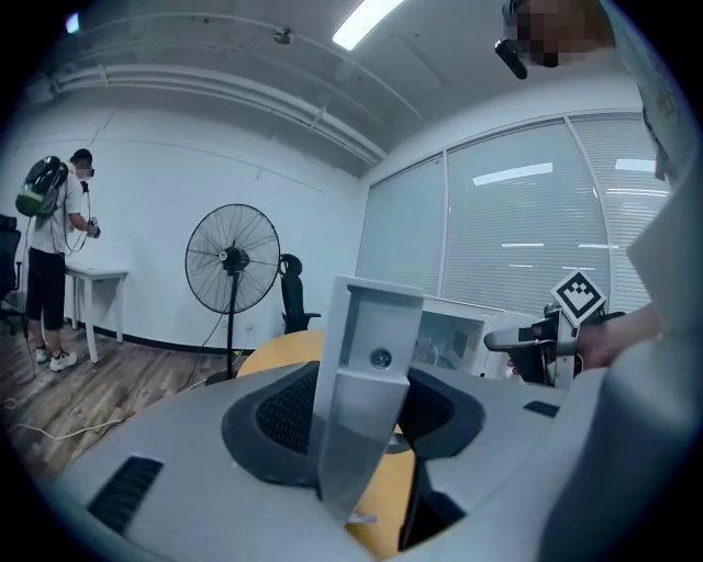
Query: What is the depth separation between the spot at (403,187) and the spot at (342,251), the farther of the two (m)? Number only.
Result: 0.49
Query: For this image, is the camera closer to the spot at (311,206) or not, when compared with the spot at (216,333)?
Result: No
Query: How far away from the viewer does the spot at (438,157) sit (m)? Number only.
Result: 1.25
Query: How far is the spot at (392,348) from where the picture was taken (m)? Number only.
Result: 0.07
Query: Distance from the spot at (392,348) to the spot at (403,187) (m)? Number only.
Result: 1.88
